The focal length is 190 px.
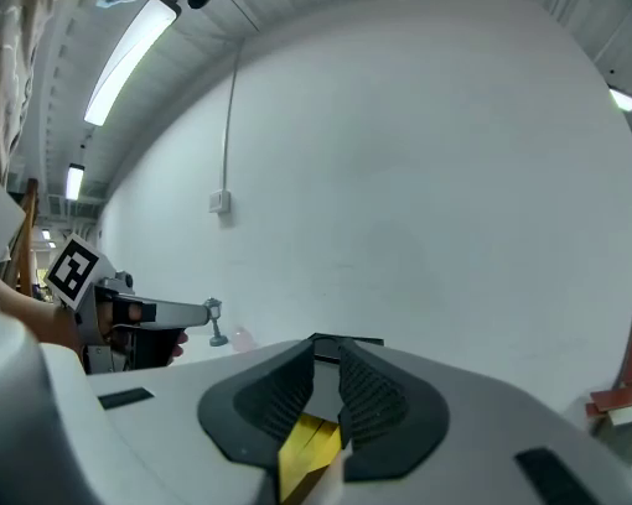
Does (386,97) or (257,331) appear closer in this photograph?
(386,97)

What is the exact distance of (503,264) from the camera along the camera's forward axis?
36.7cm

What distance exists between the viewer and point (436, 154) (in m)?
0.443

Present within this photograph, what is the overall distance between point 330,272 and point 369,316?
0.591 feet

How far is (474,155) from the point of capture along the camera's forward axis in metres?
0.395

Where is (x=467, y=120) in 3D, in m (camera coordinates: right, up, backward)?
(0.460, 0.412, -0.392)

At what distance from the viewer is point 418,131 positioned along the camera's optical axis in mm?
462

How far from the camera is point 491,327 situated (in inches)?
14.83

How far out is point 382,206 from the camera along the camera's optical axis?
20.23 inches

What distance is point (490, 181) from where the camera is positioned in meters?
0.379

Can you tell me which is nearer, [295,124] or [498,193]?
[498,193]

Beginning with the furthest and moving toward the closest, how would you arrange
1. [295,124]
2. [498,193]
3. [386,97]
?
1. [295,124]
2. [386,97]
3. [498,193]

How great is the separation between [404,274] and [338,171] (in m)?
0.379

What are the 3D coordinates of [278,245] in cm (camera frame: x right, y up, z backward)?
(-13.4, 2.4, -65.9)

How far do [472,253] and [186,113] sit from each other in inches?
71.05

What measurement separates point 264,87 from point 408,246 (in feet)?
3.179

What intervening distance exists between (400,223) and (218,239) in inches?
28.93

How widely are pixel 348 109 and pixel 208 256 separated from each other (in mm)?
844

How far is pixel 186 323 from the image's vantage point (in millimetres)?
180

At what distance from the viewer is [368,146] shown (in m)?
0.528

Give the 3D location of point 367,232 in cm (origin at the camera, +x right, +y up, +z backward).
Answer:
(15.1, 6.1, -53.3)

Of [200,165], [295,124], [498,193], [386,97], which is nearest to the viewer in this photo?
[498,193]

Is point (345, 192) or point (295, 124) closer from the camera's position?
point (345, 192)
